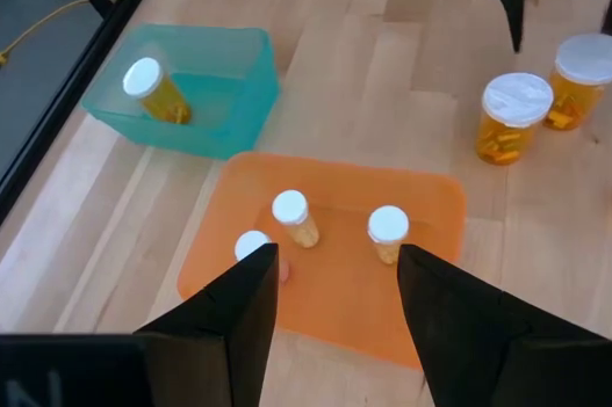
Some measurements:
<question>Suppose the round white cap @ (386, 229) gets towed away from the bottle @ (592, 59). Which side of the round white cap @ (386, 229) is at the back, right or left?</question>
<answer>Right</answer>
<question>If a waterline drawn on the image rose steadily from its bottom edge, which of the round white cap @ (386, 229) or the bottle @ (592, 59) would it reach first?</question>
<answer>The round white cap</answer>
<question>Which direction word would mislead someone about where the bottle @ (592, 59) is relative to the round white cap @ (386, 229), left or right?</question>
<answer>Left</answer>
